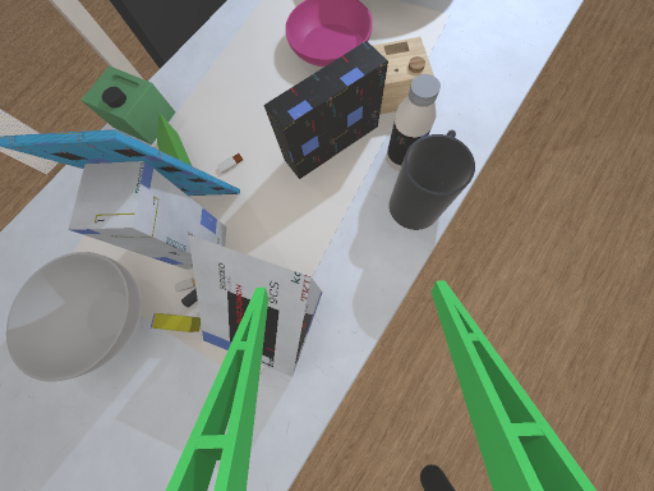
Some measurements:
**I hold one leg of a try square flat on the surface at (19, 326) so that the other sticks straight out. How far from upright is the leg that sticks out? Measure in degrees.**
83 degrees

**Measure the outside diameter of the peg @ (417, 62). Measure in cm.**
2.1 cm

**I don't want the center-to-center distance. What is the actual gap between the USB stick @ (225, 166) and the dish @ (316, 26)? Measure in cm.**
18.3 cm

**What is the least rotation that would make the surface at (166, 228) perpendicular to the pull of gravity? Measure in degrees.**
90 degrees

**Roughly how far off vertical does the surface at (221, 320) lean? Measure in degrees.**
41 degrees

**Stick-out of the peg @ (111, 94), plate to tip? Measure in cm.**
1.0 cm

